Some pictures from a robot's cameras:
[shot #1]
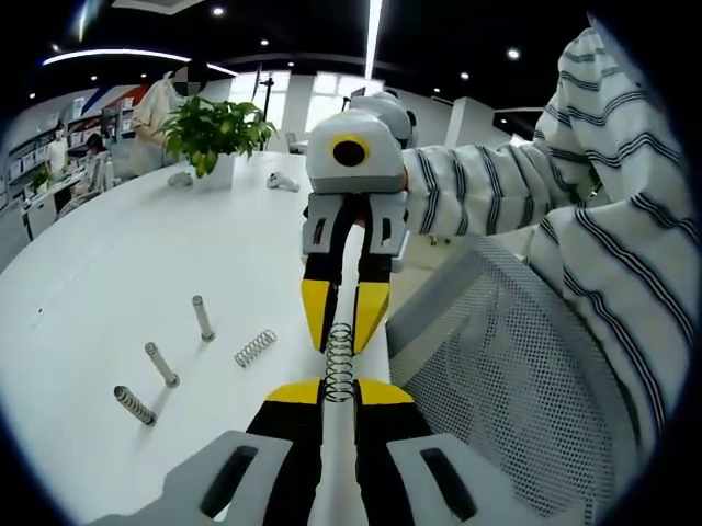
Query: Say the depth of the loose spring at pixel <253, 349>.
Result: Approx. 22.5 cm.
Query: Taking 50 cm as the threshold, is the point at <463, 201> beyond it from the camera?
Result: No.
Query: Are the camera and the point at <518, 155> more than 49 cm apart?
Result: No.
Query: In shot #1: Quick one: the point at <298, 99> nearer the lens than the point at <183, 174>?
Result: No.
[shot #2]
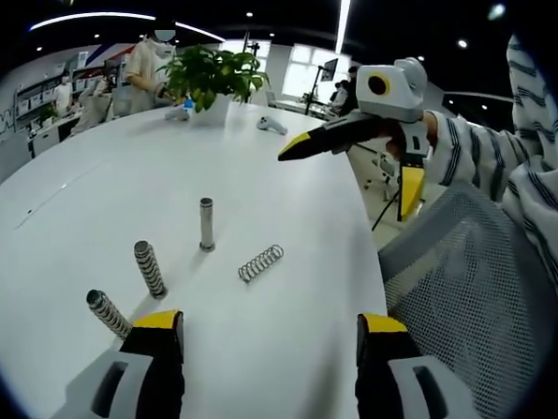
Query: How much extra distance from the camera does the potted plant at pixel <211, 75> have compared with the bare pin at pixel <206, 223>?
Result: Approx. 34.4 cm.
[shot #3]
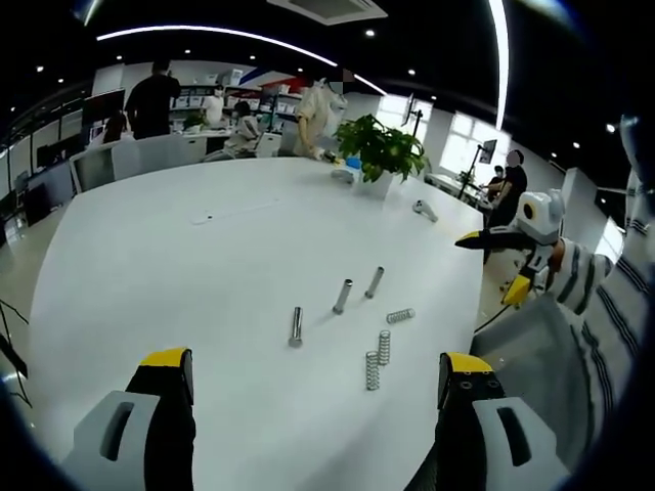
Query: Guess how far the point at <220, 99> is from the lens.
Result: Approx. 324.6 cm.
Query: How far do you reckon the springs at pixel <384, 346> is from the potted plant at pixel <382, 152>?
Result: Approx. 70.2 cm.
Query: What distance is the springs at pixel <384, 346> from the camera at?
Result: Approx. 27.1 cm.
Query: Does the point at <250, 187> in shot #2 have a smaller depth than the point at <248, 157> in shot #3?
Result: Yes.
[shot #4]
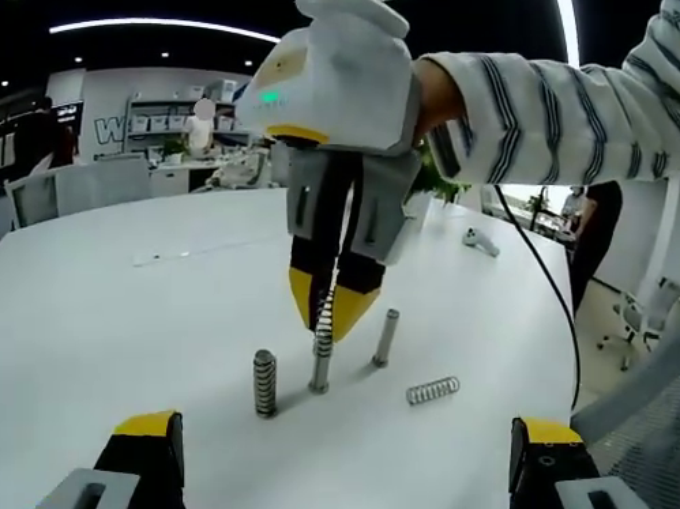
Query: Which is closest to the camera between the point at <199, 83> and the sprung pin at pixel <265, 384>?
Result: The sprung pin at pixel <265, 384>.
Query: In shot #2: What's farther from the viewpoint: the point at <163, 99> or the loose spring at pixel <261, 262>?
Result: The point at <163, 99>.
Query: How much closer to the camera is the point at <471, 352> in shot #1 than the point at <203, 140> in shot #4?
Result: 375.6 cm.
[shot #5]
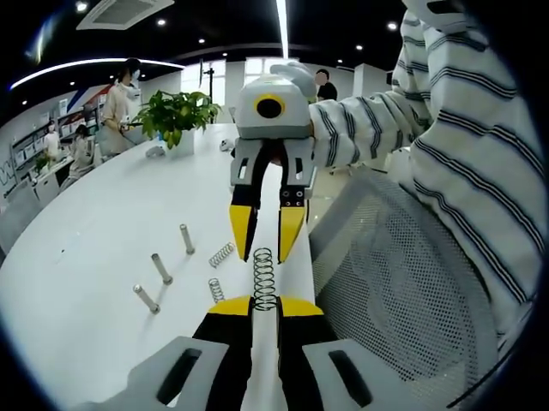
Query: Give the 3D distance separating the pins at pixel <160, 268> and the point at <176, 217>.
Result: Approx. 18.2 cm.
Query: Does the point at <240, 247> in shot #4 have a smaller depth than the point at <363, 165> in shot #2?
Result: Yes.
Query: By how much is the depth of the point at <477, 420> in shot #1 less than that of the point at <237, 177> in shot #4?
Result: 224.7 cm.
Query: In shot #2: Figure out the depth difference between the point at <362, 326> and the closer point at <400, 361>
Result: Approx. 3.6 cm.
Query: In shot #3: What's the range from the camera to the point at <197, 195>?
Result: Approx. 55.6 cm.
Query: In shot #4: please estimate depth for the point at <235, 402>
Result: Approx. 19.2 cm.
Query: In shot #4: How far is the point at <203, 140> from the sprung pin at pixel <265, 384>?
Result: Approx. 473.8 cm.
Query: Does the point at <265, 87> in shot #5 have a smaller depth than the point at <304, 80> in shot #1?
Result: Yes.
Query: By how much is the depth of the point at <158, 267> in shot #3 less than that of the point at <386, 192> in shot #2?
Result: 225.5 cm.
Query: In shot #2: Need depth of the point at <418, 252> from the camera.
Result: Approx. 21.1 cm.
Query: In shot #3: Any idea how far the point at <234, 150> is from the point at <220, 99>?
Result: Approx. 245.4 cm.
